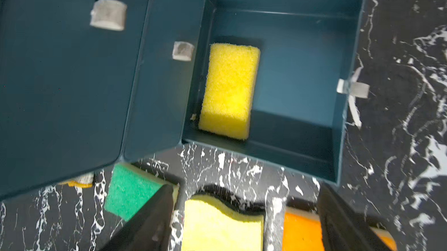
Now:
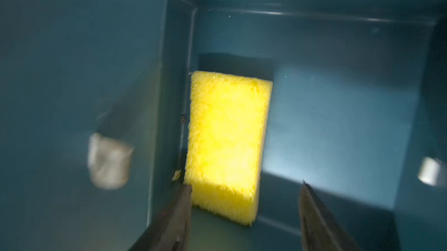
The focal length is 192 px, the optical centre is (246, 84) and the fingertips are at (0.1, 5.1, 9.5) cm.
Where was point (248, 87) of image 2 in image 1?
[246, 50]
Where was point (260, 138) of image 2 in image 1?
[252, 82]
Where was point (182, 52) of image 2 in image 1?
[204, 34]
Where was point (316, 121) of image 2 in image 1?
[286, 74]
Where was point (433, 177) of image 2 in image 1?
[341, 89]
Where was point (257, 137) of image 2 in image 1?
[250, 81]
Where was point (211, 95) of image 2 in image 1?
[222, 57]
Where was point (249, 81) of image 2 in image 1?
[246, 47]
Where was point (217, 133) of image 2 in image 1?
[224, 80]
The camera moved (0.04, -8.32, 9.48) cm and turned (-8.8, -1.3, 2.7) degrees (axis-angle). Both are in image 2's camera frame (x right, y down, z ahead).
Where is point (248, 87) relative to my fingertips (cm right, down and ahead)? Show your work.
In image 1: (246, 50)
Lens distortion: small, but non-square pixels can throw off triangulation
Estimated depth ~ 15.4 cm
Right of the camera = (x - centre x) * depth / focal length = (248 - 246) * 15.4 / 192 = 0.2 cm
Down from the camera = (y - centre y) * depth / focal length = (87 - 84) * 15.4 / 192 = 0.2 cm
Offset = (right, down, depth) - fingertips = (0.2, 0.2, 15.4) - (0.1, 5.1, 9.5) = (0.1, -4.9, 5.9) cm
Would the fingertips close on that exact spot? no
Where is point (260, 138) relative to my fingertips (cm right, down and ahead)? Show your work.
In image 1: (252, 82)
Lens distortion: small
Corrected for the turn = (252, 82) rotated by (8.8, 1.3, -2.7) degrees = (256, 52)
Parallax in y = 52 - 138 = -86 px
Pixels from centre = 52 - 84 = -32 px
Depth = (focal length * move down - pixels from centre * move ahead) / parallax = (192 * (-8.32) - (-32) * 9.48) / (-86) = (-1597.44 - (-303.36)) / (-86) = -1294.08 / (-86) = 15.0 cm
Right of the camera ~ 1.1 cm
Down from the camera ~ 3.9 cm
Offset = (right, down, depth) - fingertips = (1.1, 3.9, 15.0) - (0.1, 5.1, 9.5) = (1.0, -1.2, 5.5) cm
Would the fingertips close on that exact spot? no
